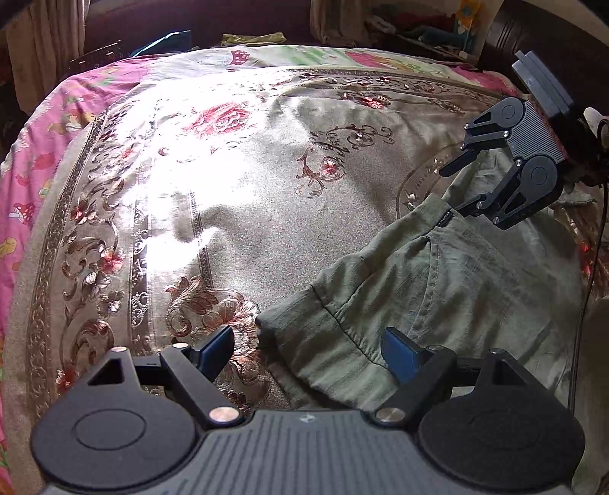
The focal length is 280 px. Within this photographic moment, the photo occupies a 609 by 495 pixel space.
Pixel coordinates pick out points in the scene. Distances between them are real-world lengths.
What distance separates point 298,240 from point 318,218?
0.101ft

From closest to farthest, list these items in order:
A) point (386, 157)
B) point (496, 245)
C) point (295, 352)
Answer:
point (295, 352)
point (496, 245)
point (386, 157)

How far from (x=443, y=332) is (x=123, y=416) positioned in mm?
180

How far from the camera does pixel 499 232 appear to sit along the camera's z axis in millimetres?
271

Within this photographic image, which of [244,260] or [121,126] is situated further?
[121,126]

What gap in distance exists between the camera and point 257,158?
0.928ft

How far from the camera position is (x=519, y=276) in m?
0.22

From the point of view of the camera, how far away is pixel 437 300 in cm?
18.1

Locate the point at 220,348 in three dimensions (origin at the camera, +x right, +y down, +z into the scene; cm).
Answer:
(-3.9, 3.8, 12.1)

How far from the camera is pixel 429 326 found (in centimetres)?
17.1

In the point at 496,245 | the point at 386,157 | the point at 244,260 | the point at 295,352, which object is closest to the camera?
the point at 295,352

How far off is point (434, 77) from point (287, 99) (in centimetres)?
53.6

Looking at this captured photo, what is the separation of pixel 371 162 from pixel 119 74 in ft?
2.39

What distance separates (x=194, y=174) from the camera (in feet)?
0.86

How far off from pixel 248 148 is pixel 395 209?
0.17m

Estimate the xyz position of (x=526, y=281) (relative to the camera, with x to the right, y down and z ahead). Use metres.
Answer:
(0.213, 0.017, 0.215)

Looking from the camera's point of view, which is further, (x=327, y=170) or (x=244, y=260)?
(x=327, y=170)

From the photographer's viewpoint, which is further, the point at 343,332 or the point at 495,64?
the point at 495,64

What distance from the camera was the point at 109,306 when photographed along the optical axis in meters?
0.17

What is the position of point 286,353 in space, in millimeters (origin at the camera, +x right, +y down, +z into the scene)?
(-12, 51, 158)

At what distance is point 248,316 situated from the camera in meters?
0.18

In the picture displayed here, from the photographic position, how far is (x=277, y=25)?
1.28 metres

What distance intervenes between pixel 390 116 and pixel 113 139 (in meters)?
0.42
